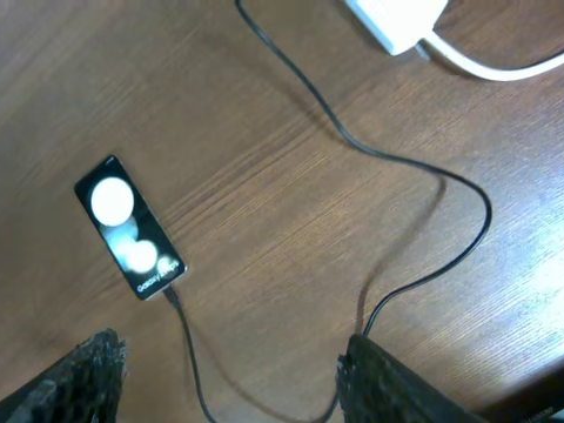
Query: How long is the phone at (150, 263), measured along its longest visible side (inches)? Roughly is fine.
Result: 6
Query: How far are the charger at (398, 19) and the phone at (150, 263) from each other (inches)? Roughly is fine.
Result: 14
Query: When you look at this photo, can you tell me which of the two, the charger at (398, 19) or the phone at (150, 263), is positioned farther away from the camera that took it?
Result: phone
